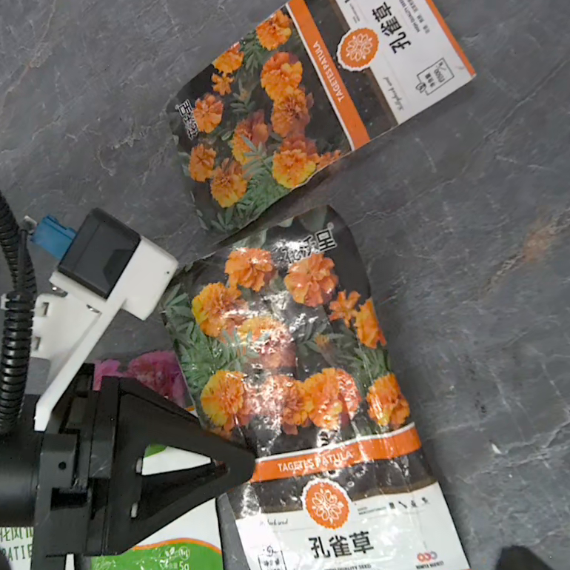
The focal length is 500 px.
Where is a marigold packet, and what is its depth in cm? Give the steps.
Position in the image: (352, 59)
Opposite edges: (182, 161), (431, 0)
Size in pixels = sqrt((431 - 182)**2 + (161 - 0)**2) = 297 px
True size ~ 17.4 cm
Depth = focal length * true size / size in pixels = 500 * 17.4 / 297 = 29.3 cm
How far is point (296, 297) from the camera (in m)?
0.261
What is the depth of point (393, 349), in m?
0.260
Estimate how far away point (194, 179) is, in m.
0.332
